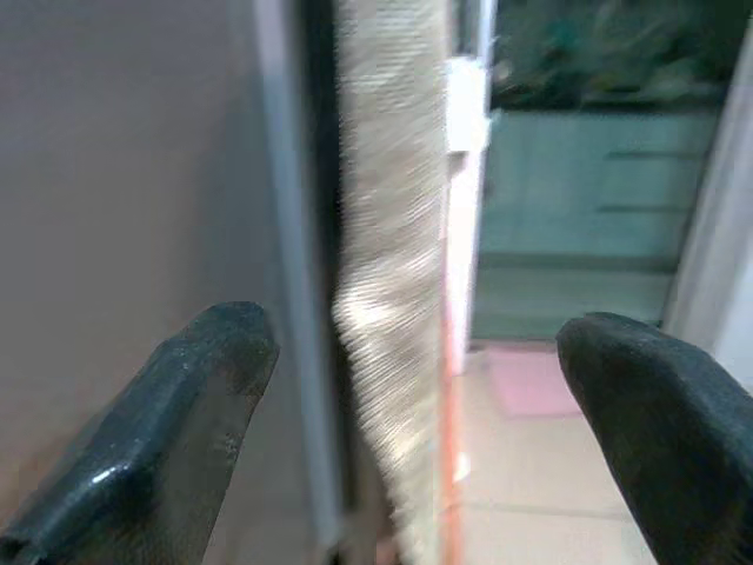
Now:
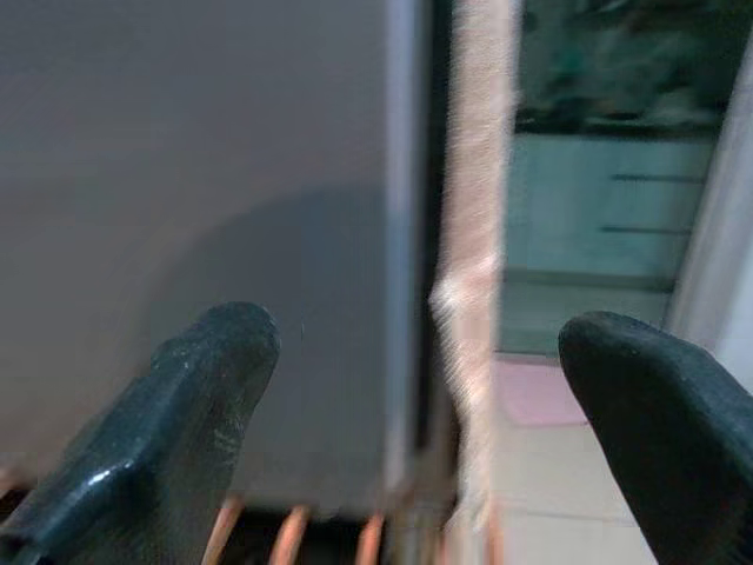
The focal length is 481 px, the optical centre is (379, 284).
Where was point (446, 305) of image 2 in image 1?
[358, 326]
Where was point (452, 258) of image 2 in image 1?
[362, 262]
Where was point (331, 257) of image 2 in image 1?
[201, 263]
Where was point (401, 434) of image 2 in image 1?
[324, 486]
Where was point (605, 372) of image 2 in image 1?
on the gripper
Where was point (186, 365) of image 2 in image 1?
on the gripper
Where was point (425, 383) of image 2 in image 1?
[344, 424]
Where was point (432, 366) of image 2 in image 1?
[351, 404]
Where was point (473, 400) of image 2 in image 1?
[403, 452]
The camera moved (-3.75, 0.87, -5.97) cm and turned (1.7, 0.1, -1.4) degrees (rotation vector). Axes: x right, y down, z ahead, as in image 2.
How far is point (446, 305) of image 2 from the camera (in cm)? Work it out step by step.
In image 1: (358, 326)
Lens distortion: small
With the camera's turn undone = (358, 326) rotated by (-1.7, -0.1, 1.4) degrees = (356, 340)
Shift in x = 356 − 446 = -90 px
Pixels from centre = 356 − 379 = -23 px
Depth = (focal length × move right − pixels from centre × move ahead) ÷ shift = (481 × (-3.75) − (-23) × (-5.97)) ÷ (-90) = (-1803.75 − 137.31) ÷ (-90) = -1941.06 ÷ (-90) = 21.6 cm
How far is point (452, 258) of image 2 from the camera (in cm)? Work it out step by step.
In image 1: (362, 262)
Lens distortion: small
With the camera's turn undone = (362, 262) rotated by (-1.7, -0.1, 1.4) degrees = (362, 276)
Shift in x = 362 − 452 = -90 px
Pixels from centre = 362 − 379 = -17 px
Depth = (focal length × move right − pixels from centre × move ahead) ÷ shift = (481 × (-3.75) − (-17) × (-5.97)) ÷ (-90) = (-1803.75 − 101.49) ÷ (-90) = -1905.24 ÷ (-90) = 21.2 cm
